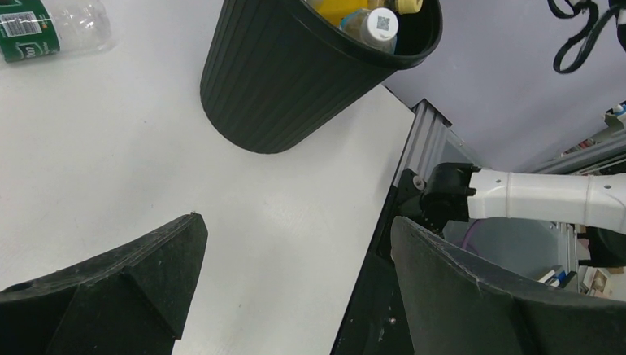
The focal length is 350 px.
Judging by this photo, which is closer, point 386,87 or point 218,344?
point 218,344

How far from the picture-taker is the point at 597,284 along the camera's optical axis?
76.56 inches

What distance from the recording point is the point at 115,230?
1.314ft

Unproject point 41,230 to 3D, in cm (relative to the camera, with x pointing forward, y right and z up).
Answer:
(36.5, -28.8, -5.6)

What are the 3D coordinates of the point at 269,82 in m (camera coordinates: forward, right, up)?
(0.378, -0.047, 0.101)

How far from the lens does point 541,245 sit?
849 millimetres

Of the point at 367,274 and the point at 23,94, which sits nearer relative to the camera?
the point at 23,94

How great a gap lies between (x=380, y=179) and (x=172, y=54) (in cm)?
40.3

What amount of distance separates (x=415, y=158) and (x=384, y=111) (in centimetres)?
11.4

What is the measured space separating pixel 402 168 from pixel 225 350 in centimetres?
45.0

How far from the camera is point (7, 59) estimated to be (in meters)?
0.393

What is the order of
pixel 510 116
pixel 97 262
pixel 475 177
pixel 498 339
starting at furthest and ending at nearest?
pixel 510 116 → pixel 475 177 → pixel 97 262 → pixel 498 339

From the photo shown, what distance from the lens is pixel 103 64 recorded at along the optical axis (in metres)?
0.464

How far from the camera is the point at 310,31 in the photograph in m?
0.304

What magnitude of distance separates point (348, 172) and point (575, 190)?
323mm

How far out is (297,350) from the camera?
45.7 centimetres

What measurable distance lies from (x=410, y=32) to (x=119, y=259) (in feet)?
1.259

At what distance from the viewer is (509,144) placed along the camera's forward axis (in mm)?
825

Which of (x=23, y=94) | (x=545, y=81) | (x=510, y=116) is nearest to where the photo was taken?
(x=23, y=94)

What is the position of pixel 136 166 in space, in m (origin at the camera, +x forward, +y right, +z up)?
(0.438, -0.222, 0.014)

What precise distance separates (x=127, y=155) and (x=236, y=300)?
0.228 m

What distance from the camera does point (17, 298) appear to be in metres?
0.061

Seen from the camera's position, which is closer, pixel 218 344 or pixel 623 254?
pixel 218 344
